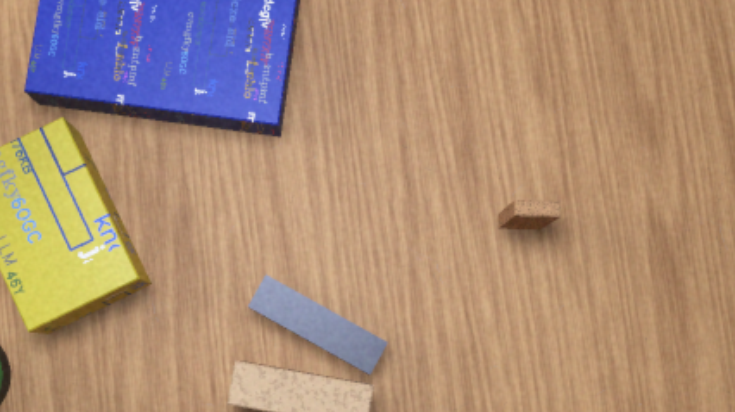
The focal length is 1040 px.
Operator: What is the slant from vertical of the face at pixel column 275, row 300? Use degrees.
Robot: About 90 degrees.
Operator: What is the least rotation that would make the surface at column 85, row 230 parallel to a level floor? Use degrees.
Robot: About 0 degrees.
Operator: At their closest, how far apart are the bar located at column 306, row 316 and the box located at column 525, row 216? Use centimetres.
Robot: About 8.5 centimetres.
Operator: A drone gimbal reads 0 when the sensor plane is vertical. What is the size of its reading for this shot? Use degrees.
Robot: About 81 degrees.
